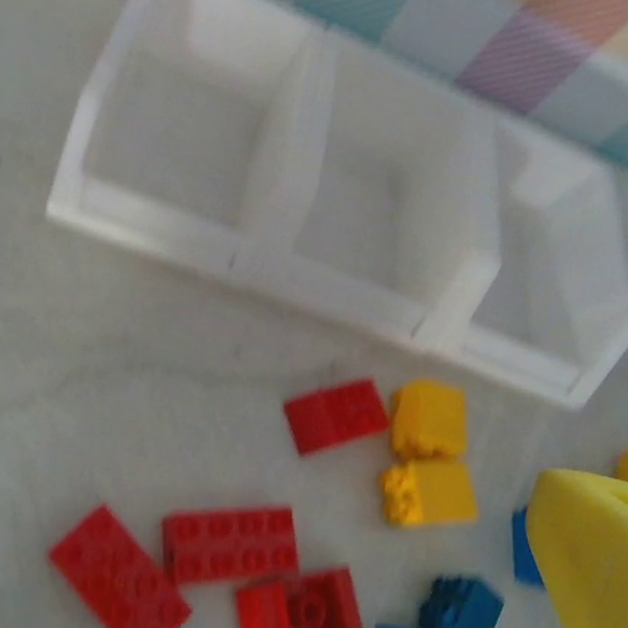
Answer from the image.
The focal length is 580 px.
1. If the aim is to nudge the red lego at x=128, y=591 so it ends up nearer the yellow cube at x=429, y=414, should the gripper contact the red lego at x=128, y=591 on its right or left side from the camera's perspective?
1) right 2) left
2
2. Which way should the camera pan to bring the blue brick at x=463, y=606 to the centre of the view, left or right?
1) left 2) right
2
3. With the camera turned upside down around its lens axis, which side of the blue brick at x=463, y=606 would the red lego at x=128, y=591 be on, right or left?
1) right 2) left
1
